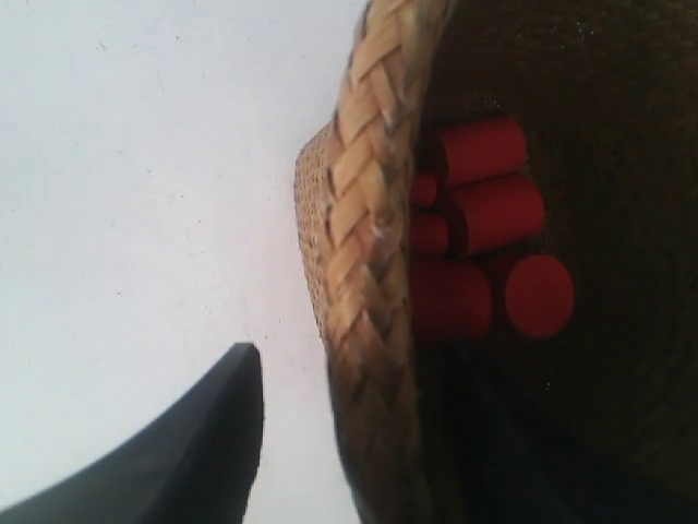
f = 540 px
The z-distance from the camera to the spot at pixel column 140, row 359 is 28.9 centimeters.
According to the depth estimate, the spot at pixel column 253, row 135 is 32.1 centimeters from the camera.
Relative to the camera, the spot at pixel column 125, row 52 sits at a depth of 30.2 centimeters.
